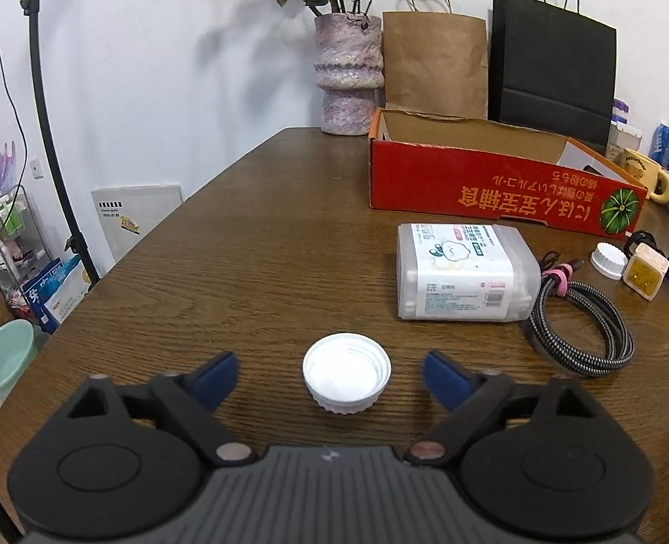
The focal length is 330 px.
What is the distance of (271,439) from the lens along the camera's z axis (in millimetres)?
136

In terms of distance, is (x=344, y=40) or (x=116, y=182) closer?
(x=344, y=40)

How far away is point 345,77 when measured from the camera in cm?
51.2

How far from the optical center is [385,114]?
1.514 ft

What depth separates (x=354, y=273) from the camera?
237mm

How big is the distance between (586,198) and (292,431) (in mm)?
341

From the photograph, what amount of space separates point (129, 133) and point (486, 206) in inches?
37.42

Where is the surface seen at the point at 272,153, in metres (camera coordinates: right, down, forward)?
(-0.099, -0.189, 0.501)

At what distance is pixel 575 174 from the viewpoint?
0.252 meters

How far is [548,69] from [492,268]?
54.5 centimetres

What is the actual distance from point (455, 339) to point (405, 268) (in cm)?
5.3

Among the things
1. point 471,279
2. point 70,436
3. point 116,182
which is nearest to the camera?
point 70,436

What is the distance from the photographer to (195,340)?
185 millimetres

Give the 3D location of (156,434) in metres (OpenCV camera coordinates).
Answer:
(-0.038, 0.035, 0.058)

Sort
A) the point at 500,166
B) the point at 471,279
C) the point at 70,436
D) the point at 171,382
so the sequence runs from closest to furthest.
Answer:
the point at 70,436, the point at 171,382, the point at 471,279, the point at 500,166

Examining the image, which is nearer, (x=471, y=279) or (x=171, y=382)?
(x=171, y=382)

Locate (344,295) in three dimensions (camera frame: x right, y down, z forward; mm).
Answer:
(7, 16, 217)

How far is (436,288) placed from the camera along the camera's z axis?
0.562 ft

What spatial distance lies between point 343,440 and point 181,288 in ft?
0.530

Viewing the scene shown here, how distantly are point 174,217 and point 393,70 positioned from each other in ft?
1.622

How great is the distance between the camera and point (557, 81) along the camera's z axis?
0.432m

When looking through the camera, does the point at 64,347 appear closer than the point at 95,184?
Yes

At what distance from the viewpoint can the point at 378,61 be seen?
0.517 m
